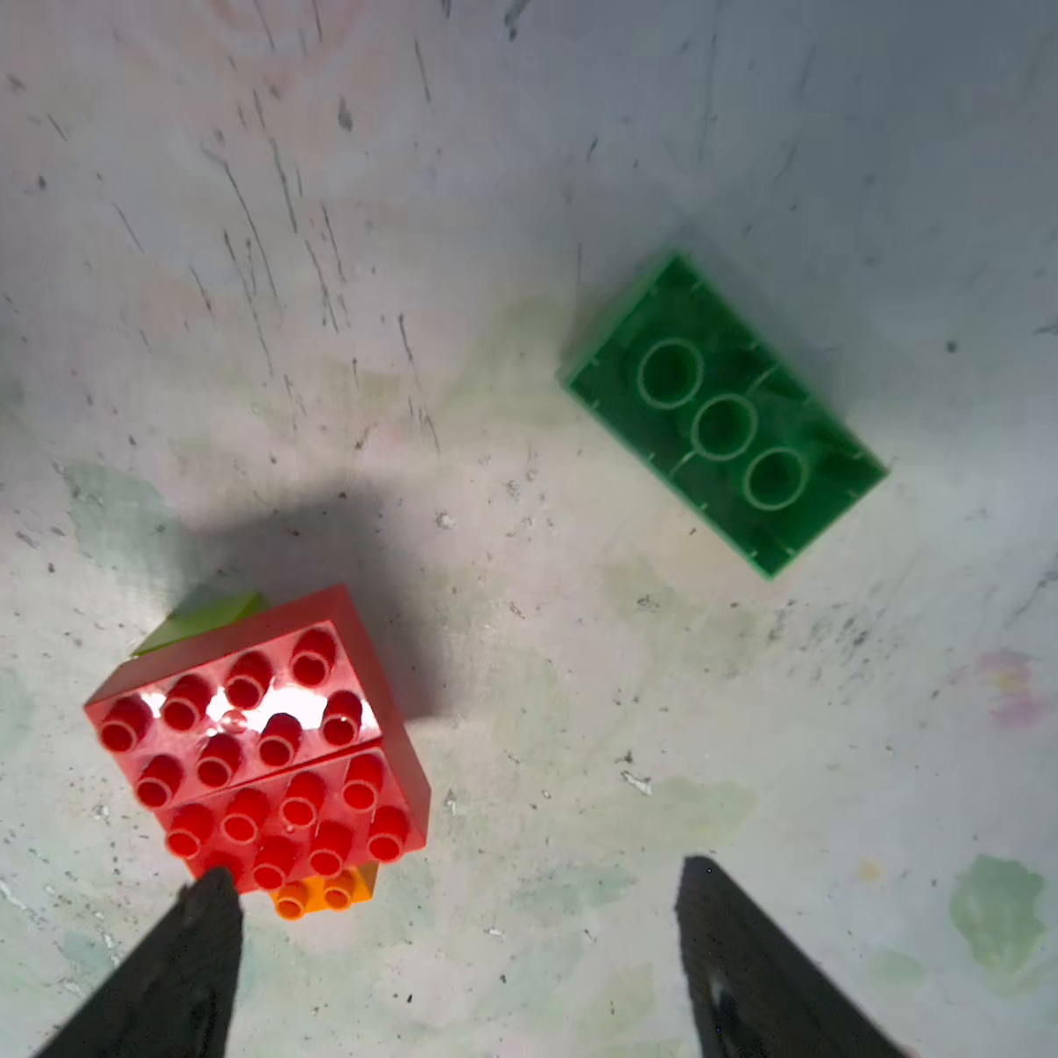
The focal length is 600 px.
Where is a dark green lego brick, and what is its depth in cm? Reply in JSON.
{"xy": [685, 383], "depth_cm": 12.7}
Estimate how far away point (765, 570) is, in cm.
13.6
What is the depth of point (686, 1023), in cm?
22.2
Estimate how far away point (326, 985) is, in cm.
23.0
